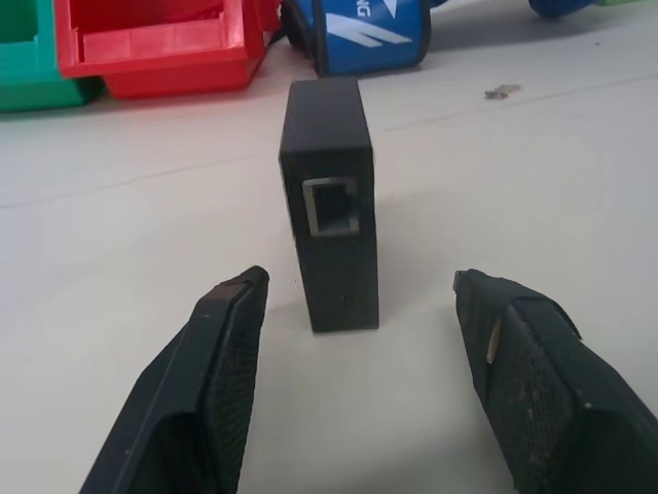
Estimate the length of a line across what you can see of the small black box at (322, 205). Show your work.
True size ~ 1.8 cm
Endpoints: (289, 207), (373, 202)
Size in pixels = sqrt((373 - 289)**2 + (207 - 202)**2) = 84 px
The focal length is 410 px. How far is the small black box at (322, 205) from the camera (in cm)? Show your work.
Distance = focal length * true size / size in pixels = 410 * 1.8 / 84 = 8.8 cm
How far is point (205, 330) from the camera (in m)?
0.07
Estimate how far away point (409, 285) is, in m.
0.12
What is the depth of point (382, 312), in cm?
11.5
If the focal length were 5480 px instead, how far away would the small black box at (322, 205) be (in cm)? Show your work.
Distance = focal length * true size / size in pixels = 5480 * 1.8 / 84 = 117.4 cm
